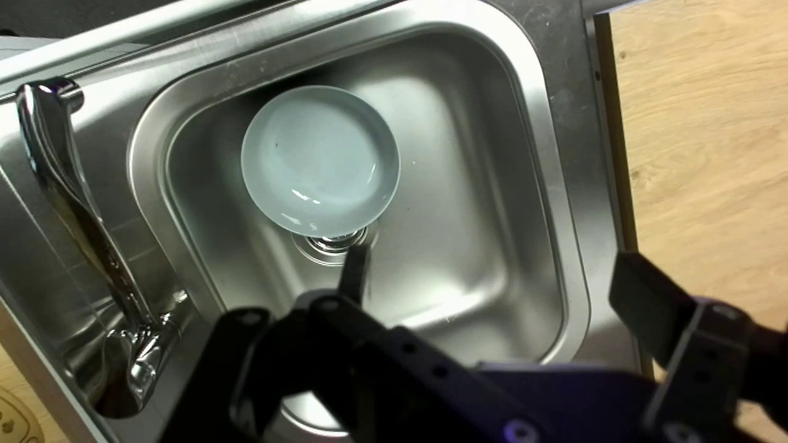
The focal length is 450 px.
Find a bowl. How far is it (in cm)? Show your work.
Location: (320, 160)
Edges: (263, 105), (376, 218)
Size in the image = sqrt((376 - 263)^2 + (218 - 105)^2) = 160 px
Physical size: about 18.4 cm
Depth = focal length * physical size / size in the image = 450 * 18.4 / 160 = 51.8 cm
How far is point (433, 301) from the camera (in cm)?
64.3
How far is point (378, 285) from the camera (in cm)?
62.8
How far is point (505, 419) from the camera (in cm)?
7.1
